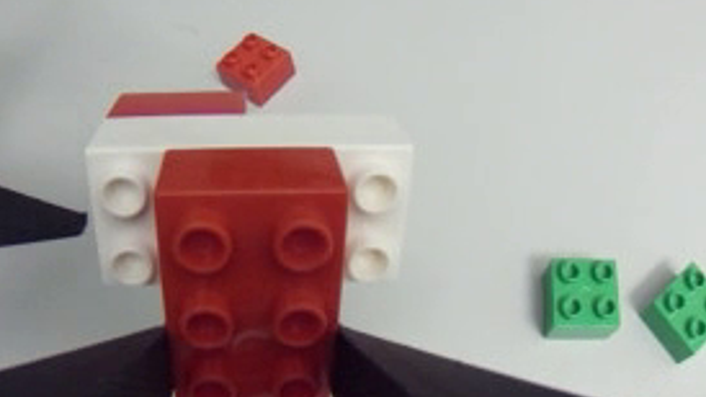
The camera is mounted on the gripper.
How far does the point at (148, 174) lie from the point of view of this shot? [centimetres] 11 cm
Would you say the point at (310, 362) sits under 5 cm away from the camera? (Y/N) N
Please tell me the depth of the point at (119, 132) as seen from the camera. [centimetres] 11 cm
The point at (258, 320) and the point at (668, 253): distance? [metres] 0.24 m
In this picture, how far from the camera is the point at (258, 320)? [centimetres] 11 cm
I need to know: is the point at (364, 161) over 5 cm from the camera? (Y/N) Y
